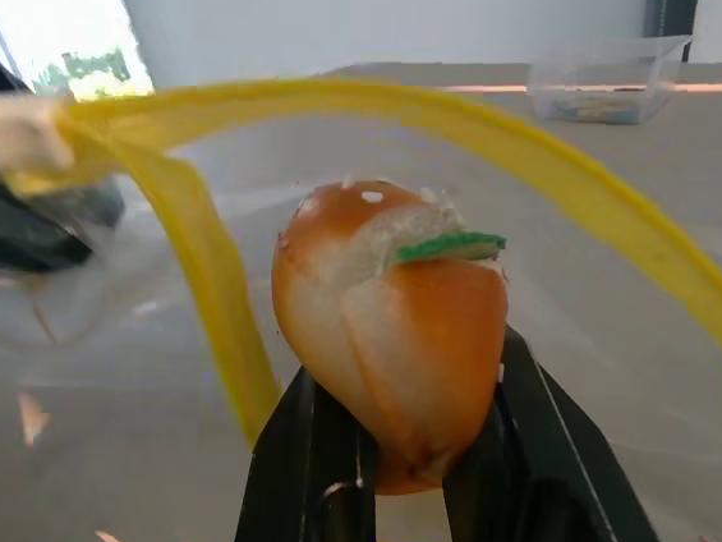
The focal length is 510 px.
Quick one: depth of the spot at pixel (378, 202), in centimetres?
Maybe 7 centimetres.
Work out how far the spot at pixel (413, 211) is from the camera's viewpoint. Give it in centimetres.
That's 7 centimetres.
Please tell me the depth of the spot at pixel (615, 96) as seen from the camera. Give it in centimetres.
38 centimetres or so.
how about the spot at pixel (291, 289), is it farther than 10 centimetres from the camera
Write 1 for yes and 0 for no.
0
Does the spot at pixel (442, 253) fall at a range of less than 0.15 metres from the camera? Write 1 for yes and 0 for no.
1
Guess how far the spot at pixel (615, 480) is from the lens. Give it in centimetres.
The spot at pixel (615, 480) sits about 6 centimetres away.
